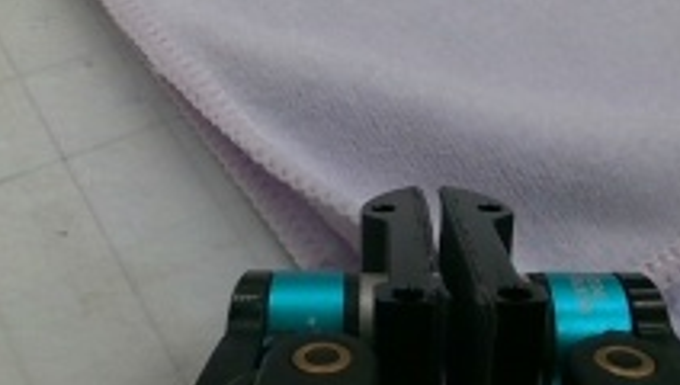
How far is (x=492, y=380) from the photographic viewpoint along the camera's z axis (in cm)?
7.4

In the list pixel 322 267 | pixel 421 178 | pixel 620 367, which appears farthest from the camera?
pixel 421 178

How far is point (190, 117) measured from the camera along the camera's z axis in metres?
0.14

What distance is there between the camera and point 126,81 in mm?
145

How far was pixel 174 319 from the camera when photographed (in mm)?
115

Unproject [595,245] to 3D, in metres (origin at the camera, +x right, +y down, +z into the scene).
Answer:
(0.046, 0.010, 0.124)

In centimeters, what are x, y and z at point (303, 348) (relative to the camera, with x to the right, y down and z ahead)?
(-0.4, 1.6, 7.0)

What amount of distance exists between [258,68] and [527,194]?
0.06 metres

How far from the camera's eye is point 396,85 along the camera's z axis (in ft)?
0.46

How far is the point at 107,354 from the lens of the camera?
0.11 m

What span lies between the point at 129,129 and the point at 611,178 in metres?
0.09

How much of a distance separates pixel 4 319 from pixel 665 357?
3.80 inches

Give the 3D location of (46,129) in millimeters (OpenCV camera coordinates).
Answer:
(-56, -12, 135)

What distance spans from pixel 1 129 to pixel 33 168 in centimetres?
1.1

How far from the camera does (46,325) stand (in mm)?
112

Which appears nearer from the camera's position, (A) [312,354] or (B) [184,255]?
(A) [312,354]

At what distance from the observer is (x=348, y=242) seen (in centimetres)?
11.1

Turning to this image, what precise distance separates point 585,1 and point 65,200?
136 millimetres

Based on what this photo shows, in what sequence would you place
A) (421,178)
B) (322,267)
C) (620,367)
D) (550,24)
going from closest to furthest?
(620,367), (322,267), (421,178), (550,24)

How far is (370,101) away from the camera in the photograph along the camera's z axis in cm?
13.6

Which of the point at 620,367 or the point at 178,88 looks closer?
the point at 620,367

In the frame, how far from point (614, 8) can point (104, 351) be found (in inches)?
5.89

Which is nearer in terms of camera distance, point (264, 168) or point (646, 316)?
point (646, 316)
